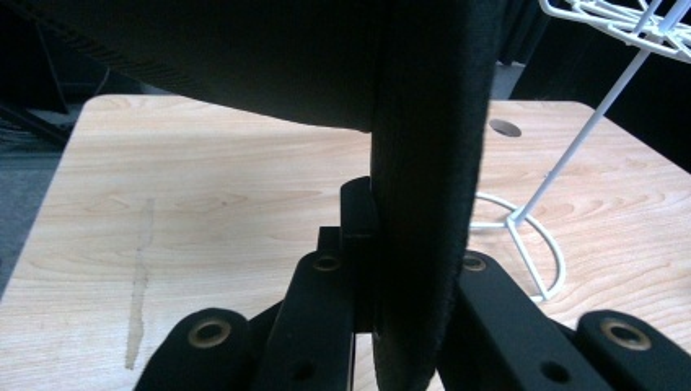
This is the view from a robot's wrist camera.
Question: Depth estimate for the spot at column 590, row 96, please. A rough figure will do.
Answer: around 49 inches

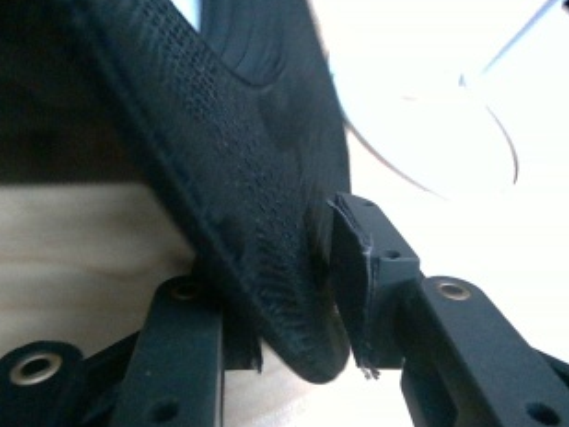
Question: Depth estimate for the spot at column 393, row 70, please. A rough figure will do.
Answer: around 10 inches

